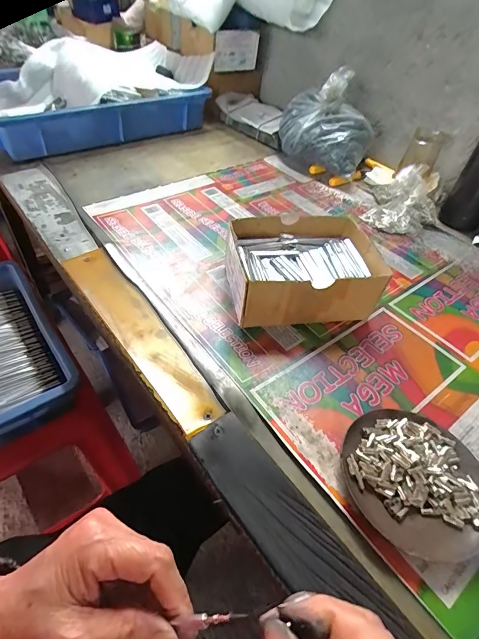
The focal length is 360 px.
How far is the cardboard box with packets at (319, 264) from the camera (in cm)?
42.7
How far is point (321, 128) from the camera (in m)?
0.60
